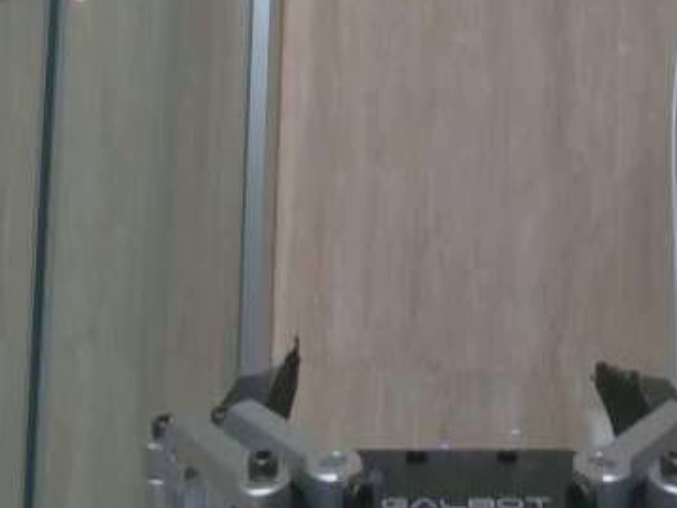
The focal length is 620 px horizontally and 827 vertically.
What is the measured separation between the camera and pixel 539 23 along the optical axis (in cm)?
72.3

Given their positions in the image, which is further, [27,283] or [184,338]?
[184,338]

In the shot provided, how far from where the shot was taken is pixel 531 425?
2.314 ft

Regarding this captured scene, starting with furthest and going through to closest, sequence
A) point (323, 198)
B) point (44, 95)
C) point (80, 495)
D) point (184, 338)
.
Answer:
1. point (323, 198)
2. point (184, 338)
3. point (80, 495)
4. point (44, 95)

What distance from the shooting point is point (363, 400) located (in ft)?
2.408

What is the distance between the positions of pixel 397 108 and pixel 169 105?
0.927 feet

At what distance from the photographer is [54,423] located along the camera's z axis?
0.441 m

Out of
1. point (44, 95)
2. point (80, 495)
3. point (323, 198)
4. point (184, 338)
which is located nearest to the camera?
point (44, 95)

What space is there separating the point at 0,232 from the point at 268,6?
1.423ft

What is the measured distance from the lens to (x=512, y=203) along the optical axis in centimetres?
71.8

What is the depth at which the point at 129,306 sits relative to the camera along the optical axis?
53.2cm

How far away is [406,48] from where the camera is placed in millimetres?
750

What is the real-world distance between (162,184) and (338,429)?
11.80 inches

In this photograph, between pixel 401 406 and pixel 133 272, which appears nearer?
pixel 133 272

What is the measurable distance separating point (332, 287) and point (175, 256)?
0.201 metres

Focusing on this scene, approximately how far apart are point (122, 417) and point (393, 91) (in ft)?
1.328

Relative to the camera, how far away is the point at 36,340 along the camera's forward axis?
1.355 ft

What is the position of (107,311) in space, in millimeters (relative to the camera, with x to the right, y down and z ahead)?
(-171, 31, 494)

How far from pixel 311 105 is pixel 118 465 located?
1.231 feet

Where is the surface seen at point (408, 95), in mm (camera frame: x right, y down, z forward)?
(86, -147, 747)

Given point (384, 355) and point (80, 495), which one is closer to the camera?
point (80, 495)

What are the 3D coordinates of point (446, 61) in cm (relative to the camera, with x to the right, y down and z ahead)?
(13.2, -17.9, 74.1)

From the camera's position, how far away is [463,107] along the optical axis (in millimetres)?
735
